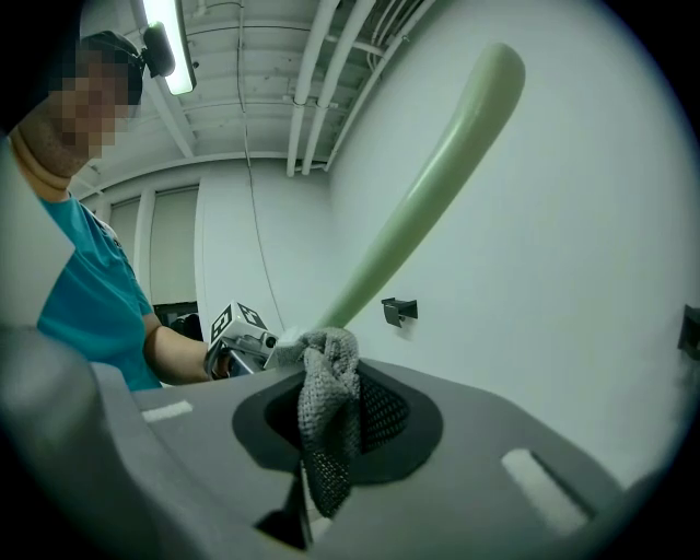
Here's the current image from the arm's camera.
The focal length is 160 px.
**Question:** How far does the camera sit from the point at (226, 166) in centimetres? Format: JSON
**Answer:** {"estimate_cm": 148.4}

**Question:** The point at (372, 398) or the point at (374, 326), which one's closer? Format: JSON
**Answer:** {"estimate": "point at (372, 398)"}

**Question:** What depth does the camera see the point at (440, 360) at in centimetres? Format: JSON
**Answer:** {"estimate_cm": 64.3}

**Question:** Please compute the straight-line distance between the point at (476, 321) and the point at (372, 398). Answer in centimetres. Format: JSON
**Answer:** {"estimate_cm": 61.9}

